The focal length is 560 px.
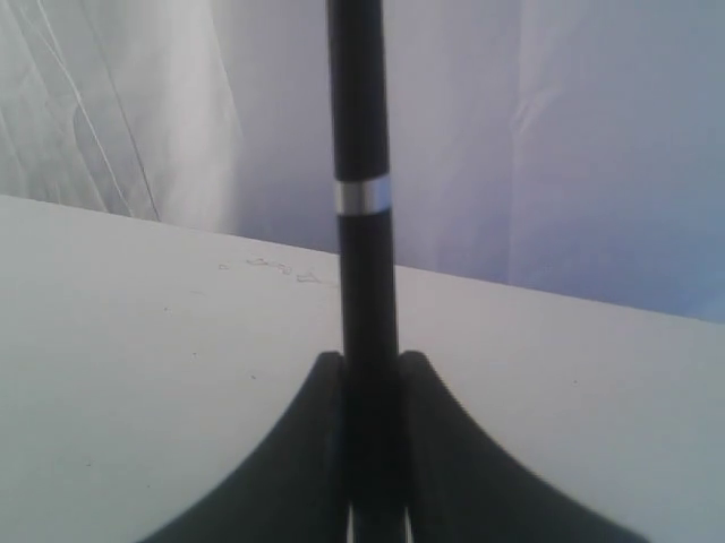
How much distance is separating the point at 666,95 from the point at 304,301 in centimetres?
29.0

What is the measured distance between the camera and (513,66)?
15.87 inches

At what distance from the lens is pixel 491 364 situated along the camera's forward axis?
1.186ft

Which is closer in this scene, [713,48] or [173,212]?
[713,48]

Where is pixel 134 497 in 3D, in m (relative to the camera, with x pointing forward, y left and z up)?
(0.310, 0.125, -0.138)

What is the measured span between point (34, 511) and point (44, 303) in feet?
0.619

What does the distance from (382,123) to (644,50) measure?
348 mm

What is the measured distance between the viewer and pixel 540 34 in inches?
15.14

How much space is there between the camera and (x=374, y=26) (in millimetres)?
84

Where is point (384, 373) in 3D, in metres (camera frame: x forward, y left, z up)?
(0.097, -0.004, -0.022)

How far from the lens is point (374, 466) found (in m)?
0.098

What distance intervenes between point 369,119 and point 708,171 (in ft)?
1.285

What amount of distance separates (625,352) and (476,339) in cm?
9.3

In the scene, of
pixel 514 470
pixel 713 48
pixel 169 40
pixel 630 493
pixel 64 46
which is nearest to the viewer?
pixel 514 470

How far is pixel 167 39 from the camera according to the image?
20.13 inches

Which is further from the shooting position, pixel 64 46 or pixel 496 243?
pixel 64 46

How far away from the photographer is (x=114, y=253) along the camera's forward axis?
498 millimetres

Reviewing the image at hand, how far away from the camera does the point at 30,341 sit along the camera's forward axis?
0.416 metres

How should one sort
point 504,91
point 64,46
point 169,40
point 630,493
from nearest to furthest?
point 630,493 < point 504,91 < point 169,40 < point 64,46

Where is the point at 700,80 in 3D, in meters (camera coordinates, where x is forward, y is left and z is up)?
(0.364, -0.219, 0.108)

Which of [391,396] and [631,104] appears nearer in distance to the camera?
[391,396]

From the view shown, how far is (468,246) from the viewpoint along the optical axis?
50.9cm

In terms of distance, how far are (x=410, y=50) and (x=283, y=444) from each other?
1.273 ft
